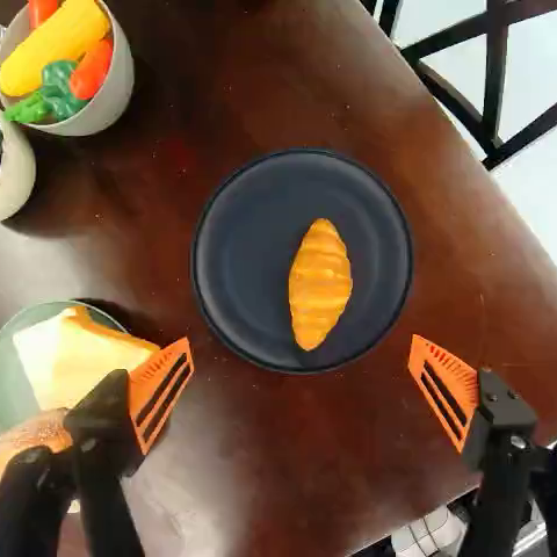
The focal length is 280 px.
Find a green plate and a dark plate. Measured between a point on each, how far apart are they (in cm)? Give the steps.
Green plate: pixel (2, 389), depth ≈ 37.2 cm
Dark plate: pixel (237, 244), depth ≈ 34.0 cm
Gap across the image ≈ 38.8 cm
Depth gap = 37.2 - 34.0 = 3.2 cm
Distance = √(gap across the image² + depth gap²) = √(38.8² + 3.2²) = 38.9 cm
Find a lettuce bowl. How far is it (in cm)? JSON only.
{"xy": [16, 187], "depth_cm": 33.7}
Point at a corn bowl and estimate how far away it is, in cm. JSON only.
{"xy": [116, 98], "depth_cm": 32.0}
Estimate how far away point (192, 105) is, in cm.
35.2
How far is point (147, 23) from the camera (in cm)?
35.8
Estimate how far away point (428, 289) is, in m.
0.320
